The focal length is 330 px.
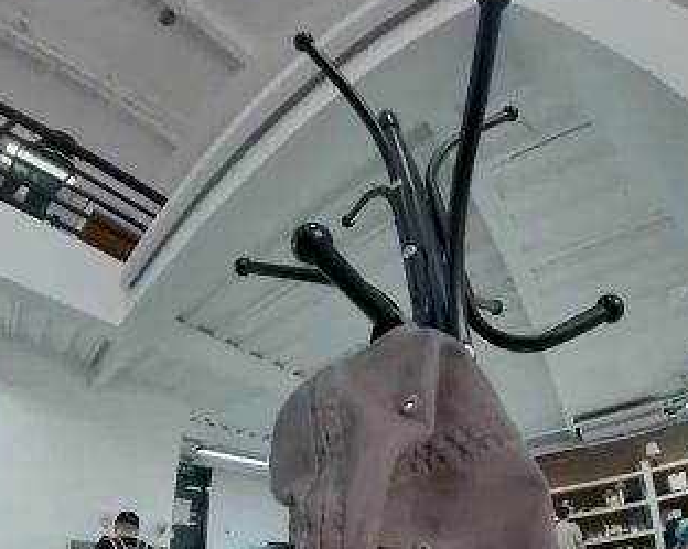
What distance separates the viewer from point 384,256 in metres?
1.81

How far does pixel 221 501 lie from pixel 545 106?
4456 mm

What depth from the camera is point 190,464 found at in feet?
10.97

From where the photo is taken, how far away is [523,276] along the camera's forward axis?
1668mm

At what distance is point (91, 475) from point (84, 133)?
3.74 meters

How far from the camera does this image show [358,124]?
3.548ft

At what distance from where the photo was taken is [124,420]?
7.923 feet

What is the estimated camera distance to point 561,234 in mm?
1641

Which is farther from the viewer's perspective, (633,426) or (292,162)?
(633,426)

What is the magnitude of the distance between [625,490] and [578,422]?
1.06 m

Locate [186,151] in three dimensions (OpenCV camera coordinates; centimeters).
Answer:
(-177.8, -151.0, 378.8)

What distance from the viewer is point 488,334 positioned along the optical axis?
0.751 feet

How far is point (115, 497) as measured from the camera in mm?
1997

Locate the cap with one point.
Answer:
[411,468]

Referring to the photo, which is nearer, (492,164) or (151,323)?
(492,164)

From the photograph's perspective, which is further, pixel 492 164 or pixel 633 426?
pixel 633 426

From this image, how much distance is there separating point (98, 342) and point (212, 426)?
5.885 ft

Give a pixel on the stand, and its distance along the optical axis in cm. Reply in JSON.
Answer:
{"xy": [431, 248], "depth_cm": 28.4}

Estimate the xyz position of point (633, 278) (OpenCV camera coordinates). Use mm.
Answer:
(1796, -99, 1771)
